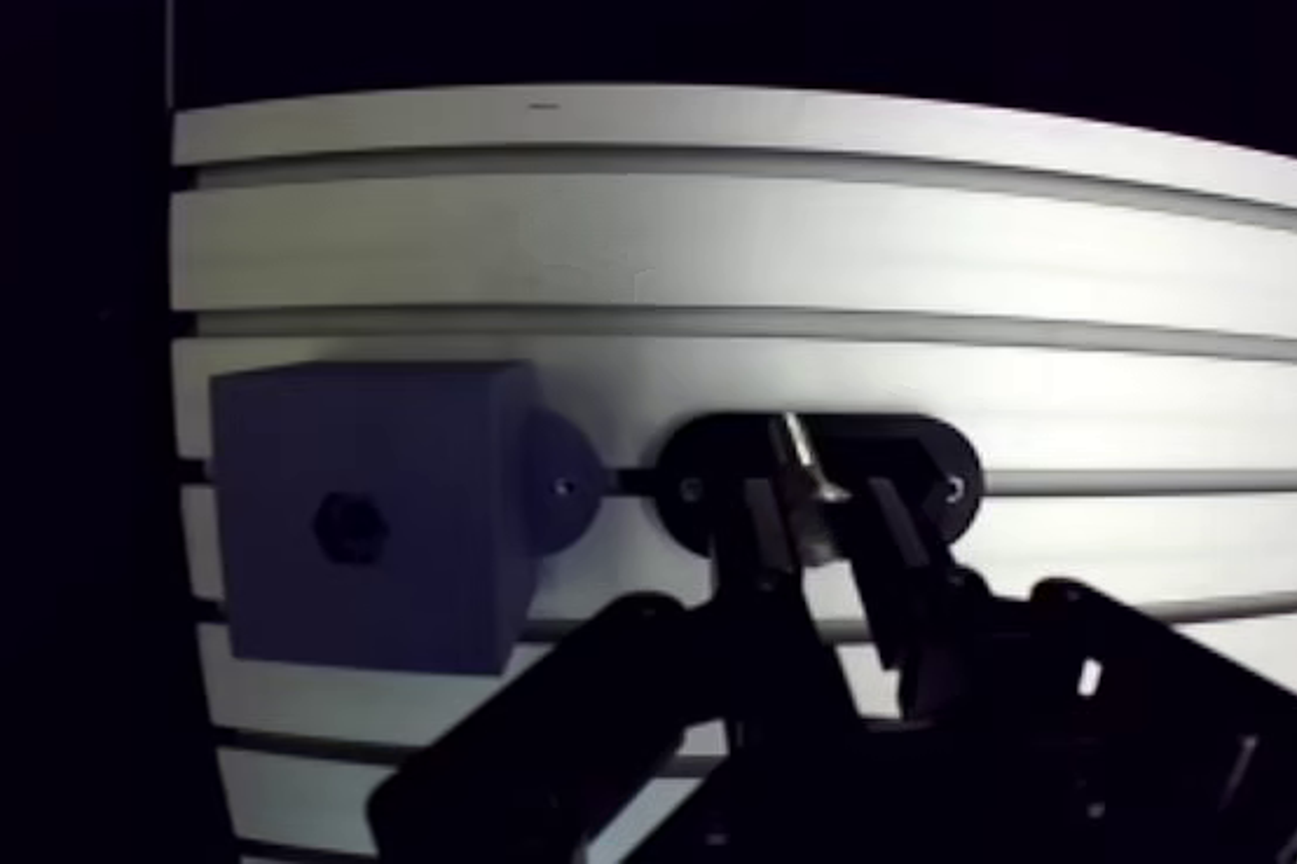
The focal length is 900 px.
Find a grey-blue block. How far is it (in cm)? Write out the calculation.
Pixel: (375, 546)
Endpoints: (408, 364), (408, 668)
Size in pixels = 668 - 364 = 304 px
Actual size: about 7.6 cm
Depth = focal length * actual size / size in pixels = 900 * 7.6 / 304 = 22.5 cm
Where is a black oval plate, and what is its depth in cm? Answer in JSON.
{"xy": [937, 481], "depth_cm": 26.8}
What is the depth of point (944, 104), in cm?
26.6
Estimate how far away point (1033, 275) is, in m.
0.274
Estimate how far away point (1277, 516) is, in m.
0.286
